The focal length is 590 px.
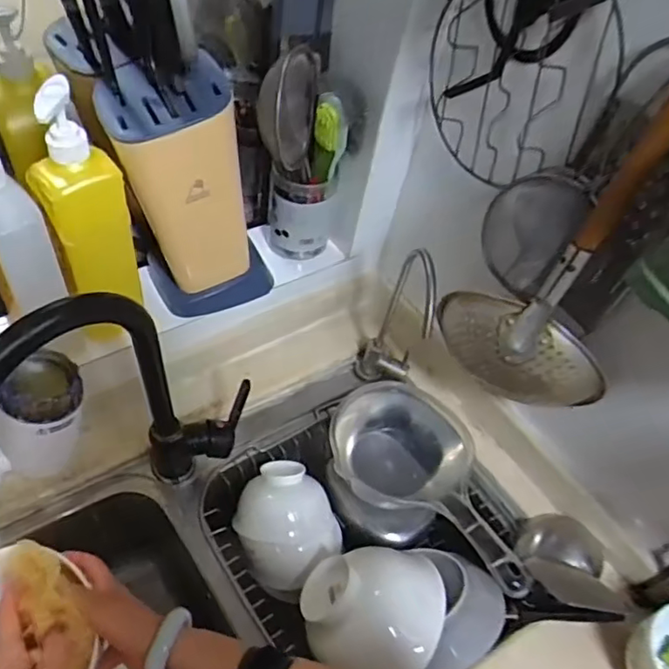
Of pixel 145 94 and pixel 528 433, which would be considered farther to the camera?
pixel 528 433

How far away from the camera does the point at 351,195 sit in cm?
75.0

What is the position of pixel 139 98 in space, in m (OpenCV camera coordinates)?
(-0.182, -0.217, 0.557)

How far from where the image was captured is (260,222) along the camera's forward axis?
83.5 cm

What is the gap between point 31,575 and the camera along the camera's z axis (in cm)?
46.0

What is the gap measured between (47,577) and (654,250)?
564 mm

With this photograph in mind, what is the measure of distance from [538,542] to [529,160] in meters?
0.431

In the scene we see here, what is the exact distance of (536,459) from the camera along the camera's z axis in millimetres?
734

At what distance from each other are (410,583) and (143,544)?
493mm

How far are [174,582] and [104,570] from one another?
0.394 metres

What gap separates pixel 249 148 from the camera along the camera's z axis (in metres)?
0.802

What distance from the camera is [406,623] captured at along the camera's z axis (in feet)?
1.971

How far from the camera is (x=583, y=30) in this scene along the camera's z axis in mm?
530

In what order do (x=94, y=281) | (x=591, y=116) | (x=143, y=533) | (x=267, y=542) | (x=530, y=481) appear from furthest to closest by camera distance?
(x=143, y=533) > (x=530, y=481) > (x=267, y=542) > (x=94, y=281) > (x=591, y=116)

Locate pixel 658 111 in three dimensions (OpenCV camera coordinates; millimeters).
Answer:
(229, -158, 486)

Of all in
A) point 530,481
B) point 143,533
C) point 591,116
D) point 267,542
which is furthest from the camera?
point 143,533

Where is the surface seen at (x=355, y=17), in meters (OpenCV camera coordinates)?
(0.016, -0.311, 0.636)

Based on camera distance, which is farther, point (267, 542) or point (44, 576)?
point (267, 542)

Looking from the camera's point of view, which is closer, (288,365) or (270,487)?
(270,487)

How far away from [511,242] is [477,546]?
1.029 ft

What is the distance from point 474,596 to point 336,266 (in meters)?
0.437

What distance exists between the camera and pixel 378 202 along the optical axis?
78.7cm

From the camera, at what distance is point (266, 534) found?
2.260 ft
